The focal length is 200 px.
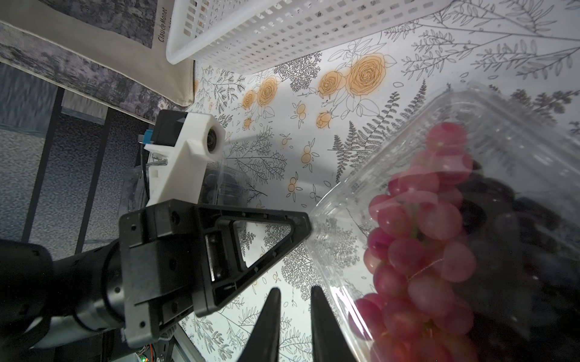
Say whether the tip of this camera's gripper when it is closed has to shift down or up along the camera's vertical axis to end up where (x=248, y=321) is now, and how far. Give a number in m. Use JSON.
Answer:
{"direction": "down", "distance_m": 0.110}

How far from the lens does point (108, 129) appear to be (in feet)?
1.85

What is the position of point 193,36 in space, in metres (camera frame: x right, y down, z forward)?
(-0.138, -0.190, 0.284)

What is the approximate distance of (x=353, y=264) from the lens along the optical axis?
0.599ft

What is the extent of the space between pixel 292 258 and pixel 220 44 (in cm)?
23.7

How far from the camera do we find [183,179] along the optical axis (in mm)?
156

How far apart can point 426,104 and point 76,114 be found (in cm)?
75.0

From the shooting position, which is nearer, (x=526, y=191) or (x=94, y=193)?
(x=526, y=191)

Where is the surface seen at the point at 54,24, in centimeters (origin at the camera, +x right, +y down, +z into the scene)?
(-39.1, -24.2, 33.3)

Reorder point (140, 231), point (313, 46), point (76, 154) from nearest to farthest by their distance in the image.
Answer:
point (140, 231) < point (313, 46) < point (76, 154)

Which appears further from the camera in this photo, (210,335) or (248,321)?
(210,335)

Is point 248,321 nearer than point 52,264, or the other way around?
point 52,264

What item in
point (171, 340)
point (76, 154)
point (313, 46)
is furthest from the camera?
point (76, 154)

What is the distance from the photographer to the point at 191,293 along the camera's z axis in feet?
0.38

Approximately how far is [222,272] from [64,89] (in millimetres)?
682

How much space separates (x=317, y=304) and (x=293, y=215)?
64 mm

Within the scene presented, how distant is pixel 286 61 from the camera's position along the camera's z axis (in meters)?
0.27

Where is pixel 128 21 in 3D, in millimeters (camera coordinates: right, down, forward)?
(-338, -310, 418)

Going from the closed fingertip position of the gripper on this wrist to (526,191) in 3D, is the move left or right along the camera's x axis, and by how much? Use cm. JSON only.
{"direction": "right", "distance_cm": 14.4}

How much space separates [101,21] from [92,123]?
26.3 centimetres

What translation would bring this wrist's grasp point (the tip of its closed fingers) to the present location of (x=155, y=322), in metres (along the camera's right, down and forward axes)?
(-0.068, 0.013, 0.004)

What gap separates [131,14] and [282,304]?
0.60 m

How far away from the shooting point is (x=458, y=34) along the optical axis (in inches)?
6.29

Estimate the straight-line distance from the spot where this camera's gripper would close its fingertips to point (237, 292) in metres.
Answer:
0.04

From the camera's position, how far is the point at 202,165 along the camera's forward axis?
0.564 ft

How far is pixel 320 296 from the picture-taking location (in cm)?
8.4

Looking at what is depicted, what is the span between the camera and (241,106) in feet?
1.08
